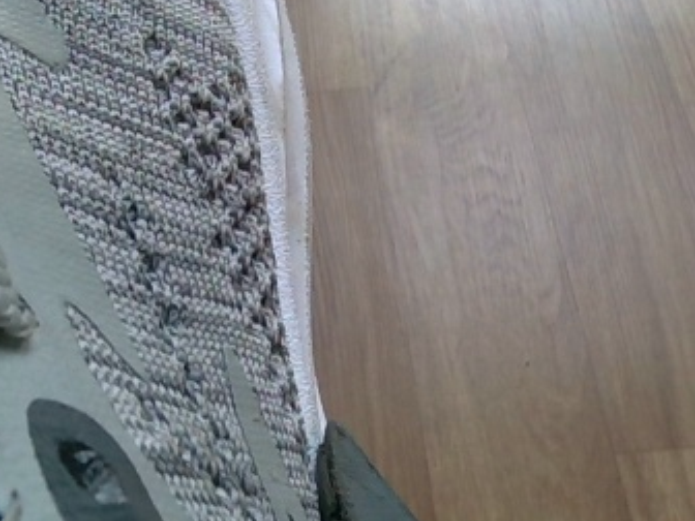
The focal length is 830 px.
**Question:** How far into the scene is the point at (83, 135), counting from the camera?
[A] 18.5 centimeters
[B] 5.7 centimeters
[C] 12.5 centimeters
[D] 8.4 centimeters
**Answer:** D

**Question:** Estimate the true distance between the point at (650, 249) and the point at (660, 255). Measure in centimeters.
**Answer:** 0.8 centimeters

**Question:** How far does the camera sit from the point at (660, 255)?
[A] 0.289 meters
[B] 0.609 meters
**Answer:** B

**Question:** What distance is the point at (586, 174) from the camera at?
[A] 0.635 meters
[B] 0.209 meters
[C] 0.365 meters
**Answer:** A

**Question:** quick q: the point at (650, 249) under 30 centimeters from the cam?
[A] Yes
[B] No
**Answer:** B

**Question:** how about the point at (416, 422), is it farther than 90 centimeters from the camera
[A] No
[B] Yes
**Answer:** A

